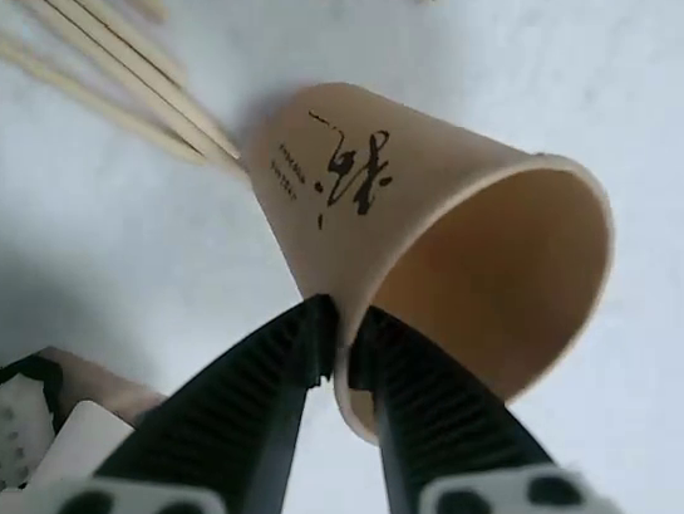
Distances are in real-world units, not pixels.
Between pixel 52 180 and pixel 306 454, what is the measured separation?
14.5 cm

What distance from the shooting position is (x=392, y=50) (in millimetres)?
179

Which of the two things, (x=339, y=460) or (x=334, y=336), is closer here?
(x=334, y=336)

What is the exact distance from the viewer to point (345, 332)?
0.396 feet

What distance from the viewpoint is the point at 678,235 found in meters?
0.21

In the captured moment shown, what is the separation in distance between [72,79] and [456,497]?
0.17 metres

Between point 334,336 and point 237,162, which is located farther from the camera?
point 237,162

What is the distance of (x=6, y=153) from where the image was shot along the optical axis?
0.610 ft

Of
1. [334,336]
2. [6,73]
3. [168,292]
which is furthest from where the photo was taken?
[168,292]

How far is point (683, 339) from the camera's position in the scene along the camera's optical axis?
228mm

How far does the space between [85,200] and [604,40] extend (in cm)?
17.8

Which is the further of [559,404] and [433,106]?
[559,404]

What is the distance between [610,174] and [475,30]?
71 millimetres

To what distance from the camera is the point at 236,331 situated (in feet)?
0.71

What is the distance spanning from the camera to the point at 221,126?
186mm

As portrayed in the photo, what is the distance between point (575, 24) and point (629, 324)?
0.384 ft

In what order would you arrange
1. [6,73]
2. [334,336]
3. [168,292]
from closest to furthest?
[334,336]
[6,73]
[168,292]

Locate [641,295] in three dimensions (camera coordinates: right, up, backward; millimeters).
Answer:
(116, -15, -219)

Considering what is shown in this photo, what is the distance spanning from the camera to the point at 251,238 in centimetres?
20.2

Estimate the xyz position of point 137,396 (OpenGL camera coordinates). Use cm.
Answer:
(-8.0, -5.5, -22.8)

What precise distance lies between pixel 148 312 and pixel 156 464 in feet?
0.44

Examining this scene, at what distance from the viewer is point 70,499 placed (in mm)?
76

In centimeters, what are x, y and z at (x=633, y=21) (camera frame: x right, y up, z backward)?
(9.3, 7.5, -17.9)
